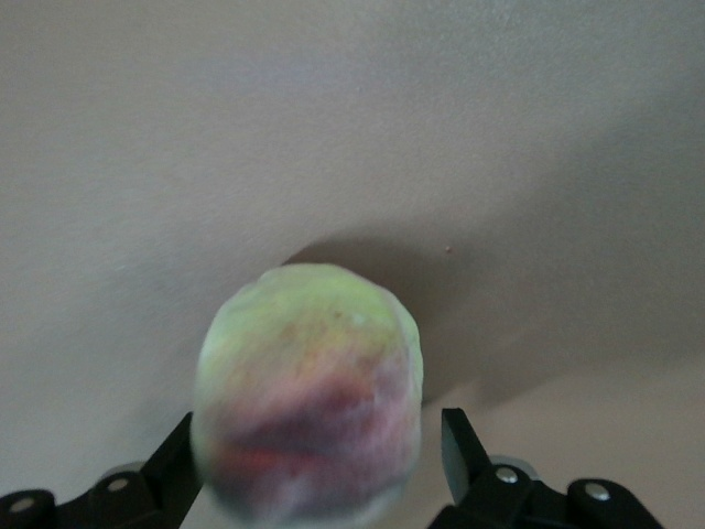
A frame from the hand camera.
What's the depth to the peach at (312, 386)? 0.110 m
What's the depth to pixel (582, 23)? 0.120 m
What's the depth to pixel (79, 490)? 0.178 m
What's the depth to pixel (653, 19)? 0.119 m
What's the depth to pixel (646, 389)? 0.151 m
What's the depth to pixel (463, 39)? 0.124 m
